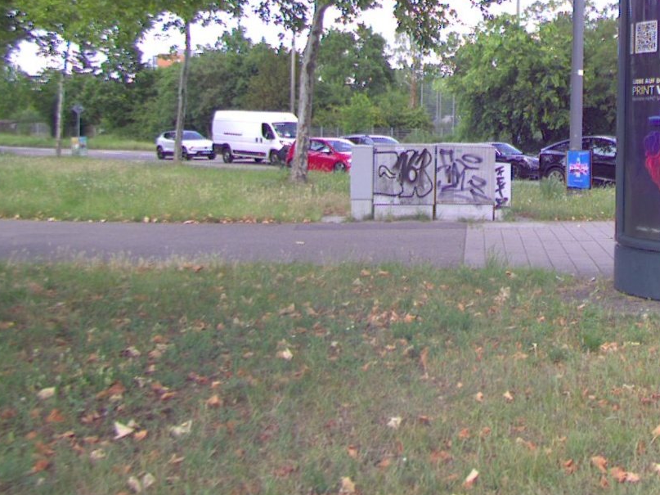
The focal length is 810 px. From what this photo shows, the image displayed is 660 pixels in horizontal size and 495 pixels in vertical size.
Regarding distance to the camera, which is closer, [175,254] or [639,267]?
[639,267]

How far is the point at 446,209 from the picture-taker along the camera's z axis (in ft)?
50.6

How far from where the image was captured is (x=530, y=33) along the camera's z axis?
46150mm

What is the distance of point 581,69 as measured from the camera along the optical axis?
61.1 feet

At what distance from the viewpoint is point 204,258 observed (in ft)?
33.5

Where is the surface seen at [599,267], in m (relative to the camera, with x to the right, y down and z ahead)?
(3.47, 0.28, 10.19)

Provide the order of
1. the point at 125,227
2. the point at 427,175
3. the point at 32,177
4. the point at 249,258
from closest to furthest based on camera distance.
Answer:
the point at 249,258
the point at 125,227
the point at 427,175
the point at 32,177

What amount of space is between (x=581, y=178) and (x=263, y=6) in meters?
12.3

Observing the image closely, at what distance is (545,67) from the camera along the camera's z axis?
4497 centimetres

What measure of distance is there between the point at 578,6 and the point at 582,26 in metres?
0.48

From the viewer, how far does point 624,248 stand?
312 inches

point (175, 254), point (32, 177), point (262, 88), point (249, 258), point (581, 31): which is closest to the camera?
point (175, 254)

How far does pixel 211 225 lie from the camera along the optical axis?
14.7 meters

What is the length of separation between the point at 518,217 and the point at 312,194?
571cm

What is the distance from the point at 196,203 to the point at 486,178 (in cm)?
543

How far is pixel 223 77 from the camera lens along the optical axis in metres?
80.9

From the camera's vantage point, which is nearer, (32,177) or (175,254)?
(175,254)

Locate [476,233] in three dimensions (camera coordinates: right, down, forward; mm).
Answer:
(2403, -192, 13289)

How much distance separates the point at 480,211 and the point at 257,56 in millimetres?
64841

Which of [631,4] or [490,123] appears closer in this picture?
[631,4]

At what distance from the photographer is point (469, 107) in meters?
48.1

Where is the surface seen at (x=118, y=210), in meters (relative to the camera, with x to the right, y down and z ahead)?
(-3.86, -0.71, 16.29)

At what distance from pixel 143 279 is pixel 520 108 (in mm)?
39991
